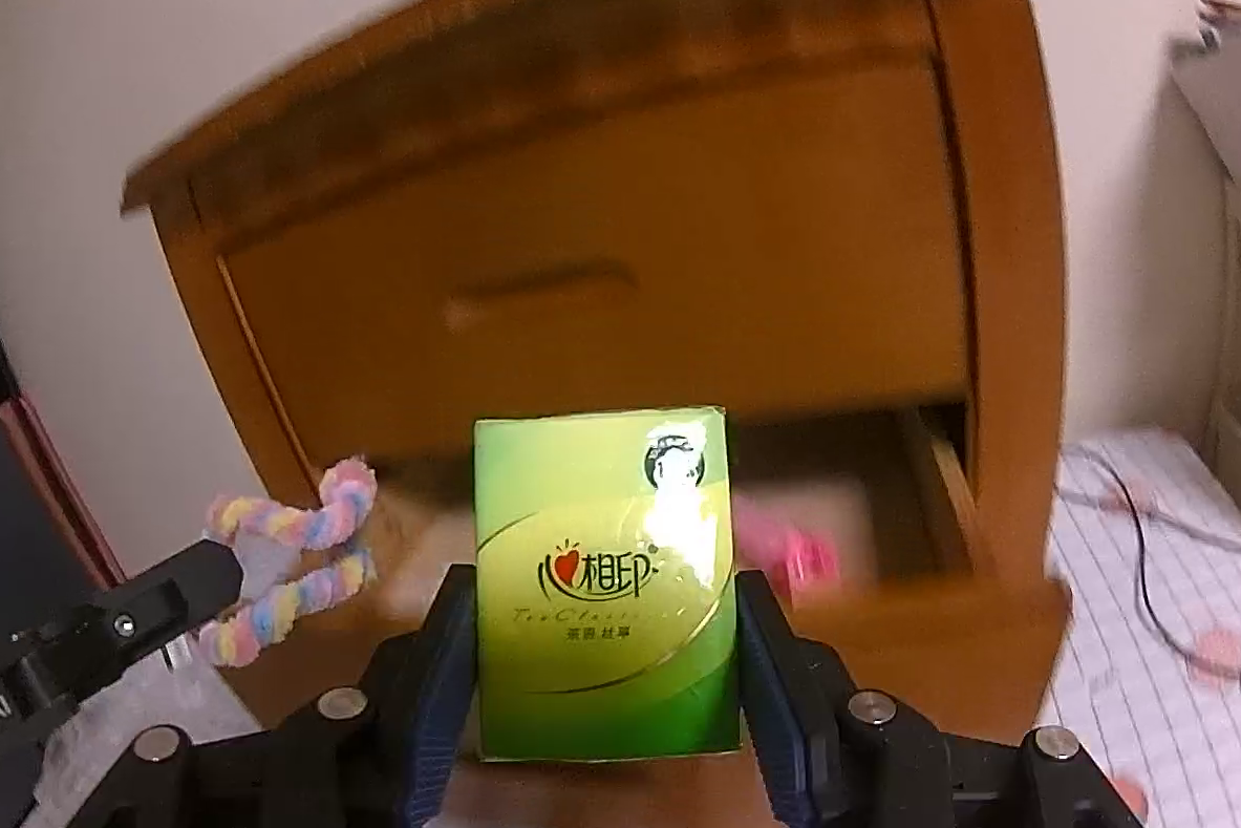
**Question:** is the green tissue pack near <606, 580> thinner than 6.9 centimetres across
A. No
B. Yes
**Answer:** B

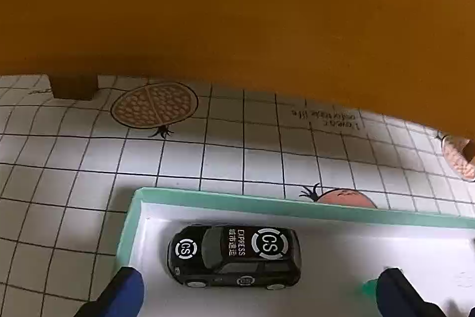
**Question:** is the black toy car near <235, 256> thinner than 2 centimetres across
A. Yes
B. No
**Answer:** B

